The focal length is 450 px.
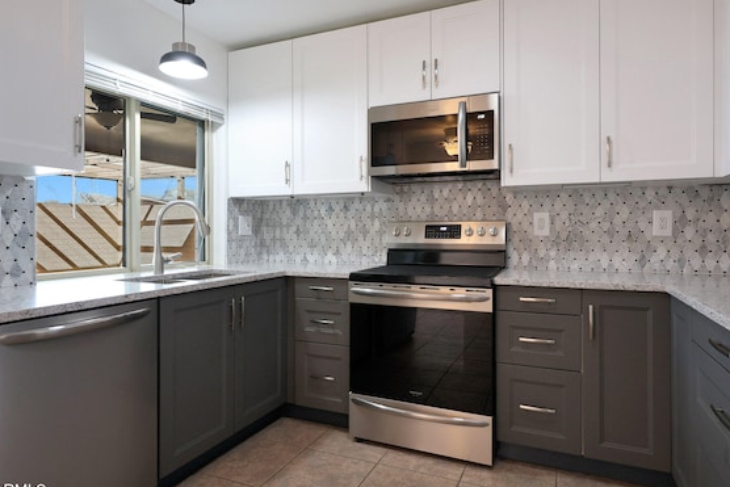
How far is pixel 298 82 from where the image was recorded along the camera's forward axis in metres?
2.84

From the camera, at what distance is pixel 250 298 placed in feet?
7.75

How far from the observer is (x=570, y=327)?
2017 millimetres

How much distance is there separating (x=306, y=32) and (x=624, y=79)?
187 centimetres

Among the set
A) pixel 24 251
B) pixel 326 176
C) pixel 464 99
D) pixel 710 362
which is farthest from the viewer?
pixel 326 176

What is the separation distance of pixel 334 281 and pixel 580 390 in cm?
132

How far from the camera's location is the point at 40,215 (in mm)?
2181

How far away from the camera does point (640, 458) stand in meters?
1.92

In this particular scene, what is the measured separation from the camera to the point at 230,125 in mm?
3082

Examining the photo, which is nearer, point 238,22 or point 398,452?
point 398,452

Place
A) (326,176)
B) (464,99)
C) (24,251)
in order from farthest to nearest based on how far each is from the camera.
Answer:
(326,176) > (464,99) > (24,251)

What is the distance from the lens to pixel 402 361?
7.53ft

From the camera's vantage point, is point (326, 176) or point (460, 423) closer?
point (460, 423)

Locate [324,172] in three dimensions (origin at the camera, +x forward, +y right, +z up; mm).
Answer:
(2790, -247, 440)

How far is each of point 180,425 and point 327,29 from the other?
238 cm

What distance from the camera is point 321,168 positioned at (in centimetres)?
280

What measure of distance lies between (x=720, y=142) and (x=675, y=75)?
1.18 ft

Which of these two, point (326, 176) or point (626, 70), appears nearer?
point (626, 70)

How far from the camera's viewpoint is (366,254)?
9.93ft

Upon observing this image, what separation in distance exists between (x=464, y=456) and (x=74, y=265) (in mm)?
2150

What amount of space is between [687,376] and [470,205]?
4.62 feet

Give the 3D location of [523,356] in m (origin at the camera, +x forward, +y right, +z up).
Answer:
(2.10, 0.74, -0.52)

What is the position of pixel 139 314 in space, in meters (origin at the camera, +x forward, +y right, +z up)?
(1.75, -0.86, -0.27)
